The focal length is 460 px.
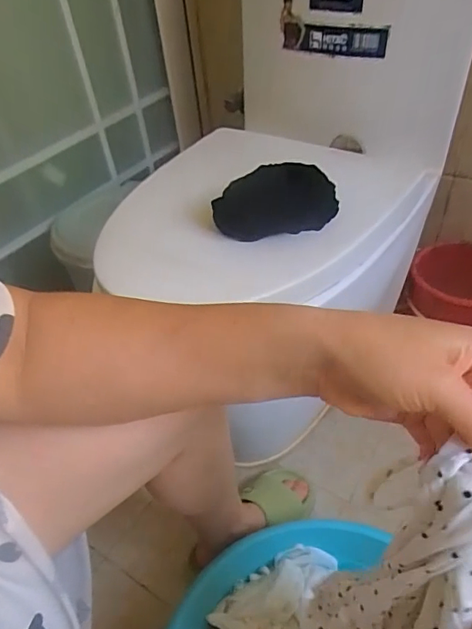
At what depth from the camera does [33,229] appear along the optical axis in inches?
36.61

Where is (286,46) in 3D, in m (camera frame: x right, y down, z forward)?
(0.081, -0.419, 0.803)

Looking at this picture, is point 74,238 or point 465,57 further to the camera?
point 74,238

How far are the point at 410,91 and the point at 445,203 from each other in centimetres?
31.8

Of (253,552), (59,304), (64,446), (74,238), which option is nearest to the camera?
(59,304)

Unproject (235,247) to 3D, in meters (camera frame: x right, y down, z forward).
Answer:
(-0.001, -0.080, 0.596)

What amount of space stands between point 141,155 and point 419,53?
0.655 meters

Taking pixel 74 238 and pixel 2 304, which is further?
pixel 74 238

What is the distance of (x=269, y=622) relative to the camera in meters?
0.526

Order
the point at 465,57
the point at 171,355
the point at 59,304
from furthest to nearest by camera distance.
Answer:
1. the point at 465,57
2. the point at 59,304
3. the point at 171,355

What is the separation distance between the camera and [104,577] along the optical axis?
703 mm

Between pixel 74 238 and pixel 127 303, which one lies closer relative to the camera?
pixel 127 303

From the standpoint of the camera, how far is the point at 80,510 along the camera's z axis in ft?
1.171

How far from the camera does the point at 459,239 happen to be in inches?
40.86

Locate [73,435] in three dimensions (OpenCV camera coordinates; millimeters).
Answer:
(-119, 90, 325)

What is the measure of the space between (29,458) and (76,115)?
36.39 inches

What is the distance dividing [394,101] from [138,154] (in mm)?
596

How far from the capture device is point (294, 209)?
0.597 m

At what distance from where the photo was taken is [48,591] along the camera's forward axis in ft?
1.222

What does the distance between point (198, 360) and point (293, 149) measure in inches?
25.00

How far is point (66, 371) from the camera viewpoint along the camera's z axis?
28.1 cm

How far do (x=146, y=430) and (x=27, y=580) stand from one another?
0.176 m

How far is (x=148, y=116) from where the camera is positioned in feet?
3.713
